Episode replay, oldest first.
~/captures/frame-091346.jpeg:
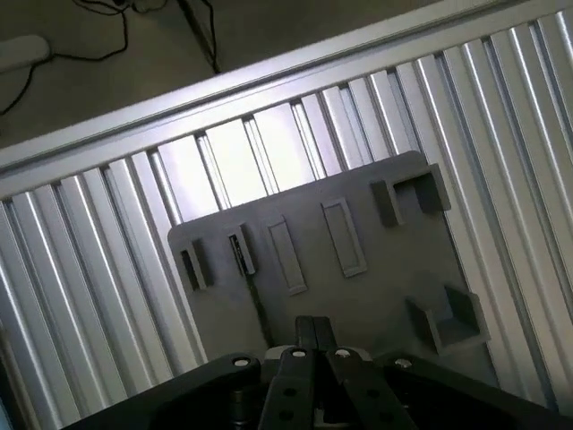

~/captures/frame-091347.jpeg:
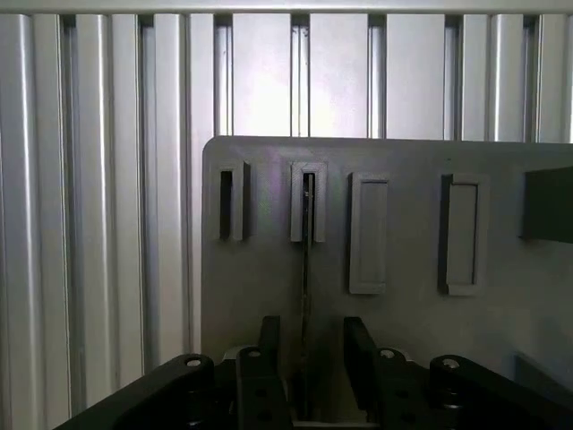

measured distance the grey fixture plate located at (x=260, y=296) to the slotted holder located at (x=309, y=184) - 6.5 cm
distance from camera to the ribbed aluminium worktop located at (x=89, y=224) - 18.3 cm
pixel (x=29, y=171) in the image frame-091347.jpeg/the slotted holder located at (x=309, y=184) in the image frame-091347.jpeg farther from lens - pixel (x=29, y=171) in the image frame-091347.jpeg
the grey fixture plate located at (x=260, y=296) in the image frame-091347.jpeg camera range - 17.8 cm
